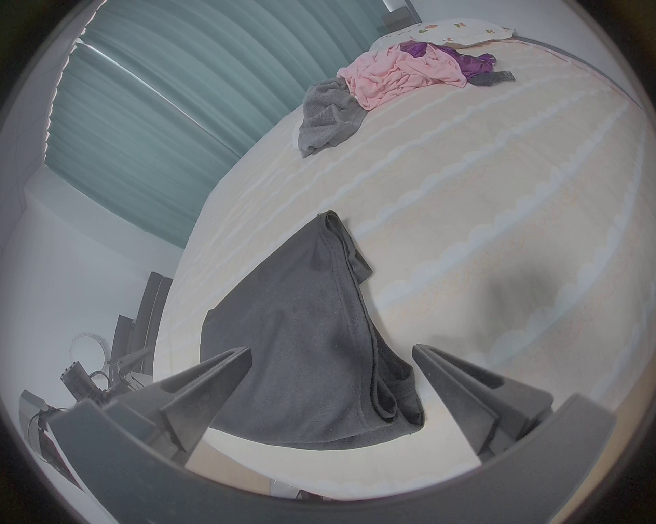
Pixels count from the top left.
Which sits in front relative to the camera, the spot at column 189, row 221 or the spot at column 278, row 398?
Closer: the spot at column 278, row 398
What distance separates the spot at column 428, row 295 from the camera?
12.2 centimetres from the camera.
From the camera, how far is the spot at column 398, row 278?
14.2 centimetres, roughly.
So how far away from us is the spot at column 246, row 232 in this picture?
The depth is 36.0 centimetres.
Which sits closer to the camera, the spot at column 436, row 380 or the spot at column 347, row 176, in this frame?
the spot at column 436, row 380
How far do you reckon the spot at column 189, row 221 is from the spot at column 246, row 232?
213.4 centimetres or so.
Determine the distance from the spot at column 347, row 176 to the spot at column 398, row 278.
16.7 centimetres
